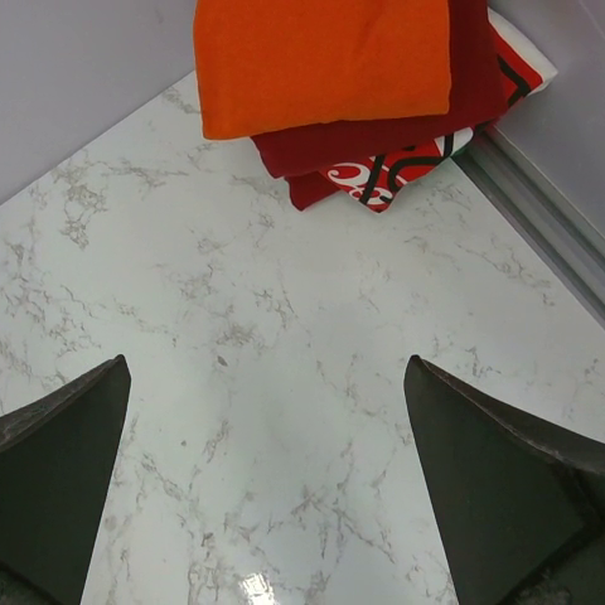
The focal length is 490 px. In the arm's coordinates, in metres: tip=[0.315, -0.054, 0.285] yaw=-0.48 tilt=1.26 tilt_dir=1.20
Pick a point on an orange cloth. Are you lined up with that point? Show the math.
Orange cloth: at (280, 63)
Spot straight below the gripper: (378, 449)
Offset right in the picture ≈ -0.021 m
Offset up in the picture ≈ 0.236 m
Picture right, in the arm's axes = (cos(yaw), sin(yaw)) = (cos(-0.48), sin(-0.48)) = (0.887, -0.462)
Picture up, in the arm's axes = (-sin(yaw), cos(yaw)) = (0.462, 0.887)
Move = offset right · picture right + offset up · picture up = -0.021 · (0.887, -0.462) + 0.236 · (0.462, 0.887) = (0.090, 0.219) m
Target = tip + move = (0.315, -0.054) + (0.090, 0.219) = (0.405, 0.165) m
Distance to move = √(0.090² + 0.219²) = 0.237 m
Lined up (within 0.02 m)? 0.237 ≥ 0.02, so no
